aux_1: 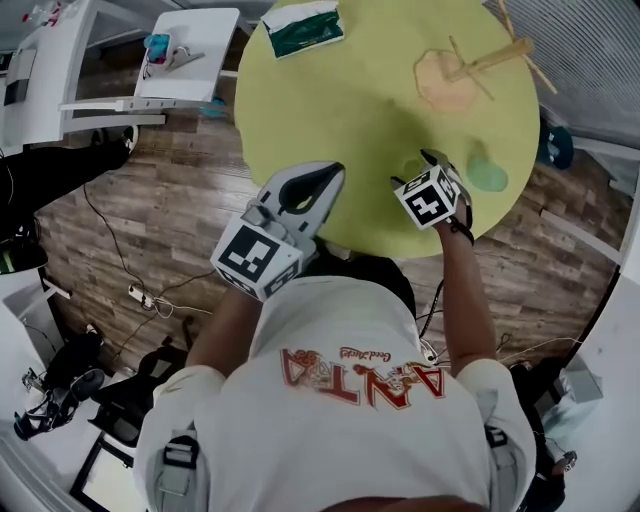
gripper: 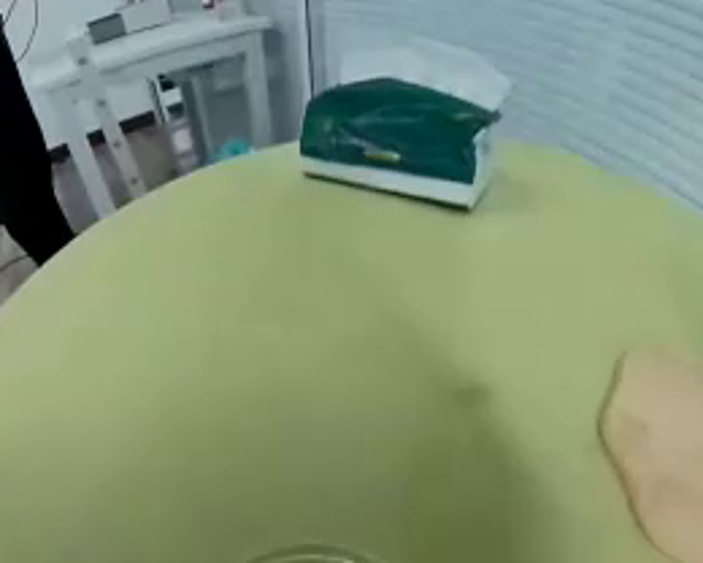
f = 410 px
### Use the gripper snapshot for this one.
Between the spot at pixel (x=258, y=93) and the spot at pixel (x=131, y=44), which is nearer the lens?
the spot at pixel (x=131, y=44)

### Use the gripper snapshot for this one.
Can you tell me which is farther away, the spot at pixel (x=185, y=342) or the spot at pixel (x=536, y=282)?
the spot at pixel (x=536, y=282)

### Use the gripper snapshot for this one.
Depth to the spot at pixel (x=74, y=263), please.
11.8 inches

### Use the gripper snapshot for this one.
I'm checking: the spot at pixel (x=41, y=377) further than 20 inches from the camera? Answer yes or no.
no

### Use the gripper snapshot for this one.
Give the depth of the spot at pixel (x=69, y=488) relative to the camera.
6.2 inches

